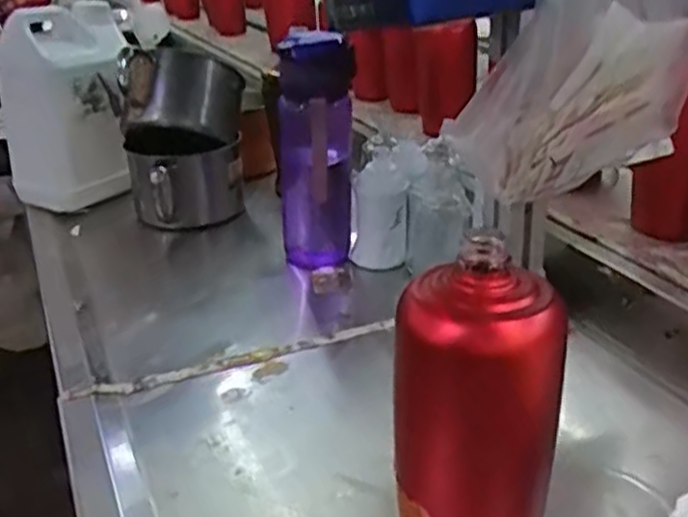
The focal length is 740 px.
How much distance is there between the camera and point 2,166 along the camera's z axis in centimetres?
181.4

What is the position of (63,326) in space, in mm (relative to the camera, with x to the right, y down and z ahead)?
(-287, 69, 755)

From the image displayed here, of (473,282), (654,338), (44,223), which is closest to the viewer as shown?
(473,282)

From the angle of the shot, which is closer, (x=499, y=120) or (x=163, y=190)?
(x=499, y=120)

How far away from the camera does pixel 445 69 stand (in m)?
1.000

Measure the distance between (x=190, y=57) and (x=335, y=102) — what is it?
210mm

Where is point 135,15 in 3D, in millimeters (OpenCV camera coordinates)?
(-473, -550, 1674)

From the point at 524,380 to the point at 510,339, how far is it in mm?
24

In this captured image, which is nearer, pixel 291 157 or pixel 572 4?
pixel 572 4

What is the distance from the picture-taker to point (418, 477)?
14.92 inches

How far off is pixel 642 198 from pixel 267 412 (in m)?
0.441

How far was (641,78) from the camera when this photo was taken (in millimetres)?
533

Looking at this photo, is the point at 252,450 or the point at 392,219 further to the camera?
the point at 392,219

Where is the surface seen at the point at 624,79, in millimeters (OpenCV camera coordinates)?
(198, -126, 519)

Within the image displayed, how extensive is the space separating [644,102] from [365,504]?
0.356 metres

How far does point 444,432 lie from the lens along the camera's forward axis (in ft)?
1.199

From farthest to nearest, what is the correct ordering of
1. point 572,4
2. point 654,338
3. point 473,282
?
1. point 654,338
2. point 572,4
3. point 473,282

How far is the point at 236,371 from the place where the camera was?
586 millimetres

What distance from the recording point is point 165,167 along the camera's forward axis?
75.9 centimetres

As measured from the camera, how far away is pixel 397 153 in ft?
2.417

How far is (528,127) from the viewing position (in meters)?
0.531

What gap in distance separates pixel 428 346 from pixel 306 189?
39.3cm

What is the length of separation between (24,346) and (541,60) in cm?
156.2
